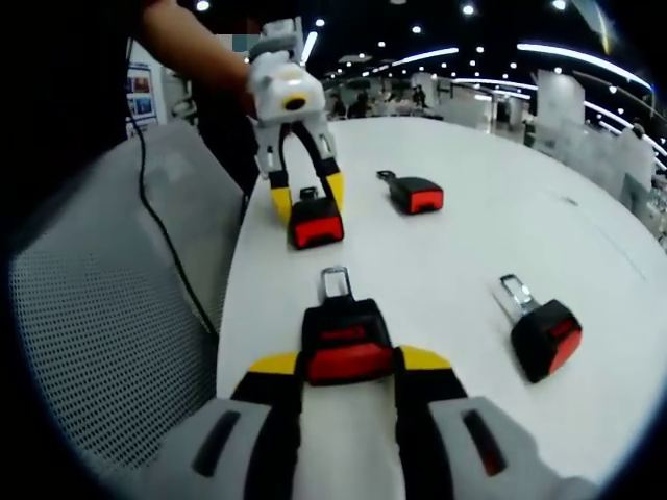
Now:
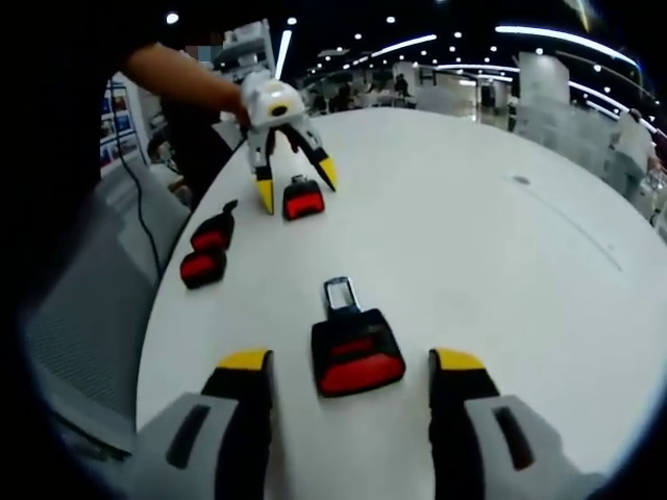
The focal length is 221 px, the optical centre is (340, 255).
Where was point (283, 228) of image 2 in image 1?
[402, 222]
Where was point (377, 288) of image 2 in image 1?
[523, 284]
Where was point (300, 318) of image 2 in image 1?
[478, 315]
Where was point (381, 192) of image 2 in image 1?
[476, 198]
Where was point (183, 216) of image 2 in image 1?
[238, 199]
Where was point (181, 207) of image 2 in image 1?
[235, 189]
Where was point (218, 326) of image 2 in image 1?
hidden
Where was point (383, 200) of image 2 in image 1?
[482, 206]
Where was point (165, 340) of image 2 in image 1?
hidden
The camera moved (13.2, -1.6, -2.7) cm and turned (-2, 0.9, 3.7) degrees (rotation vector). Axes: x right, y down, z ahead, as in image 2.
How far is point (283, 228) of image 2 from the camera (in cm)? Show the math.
In image 1: (402, 222)
Lens distortion: small
Without the rotation = (402, 222) rotated by (2, -0.9, -3.7) degrees = (396, 210)
Disparity in x = 396 - 283 = 113 px
Pixels from centre = 396 - 340 = 56 px
Depth = (focal length * move right - pixels from centre * move ahead) / disparity = (221 * 13.2 - 56 * (-2.7)) / 113 = (2917.2 - (-151.2)) / 113 = 3068.4 / 113 = 27.2 cm
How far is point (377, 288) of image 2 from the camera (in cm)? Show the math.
In image 1: (523, 284)
Lens distortion: too large to triangulate
Depth: about 17.6 cm
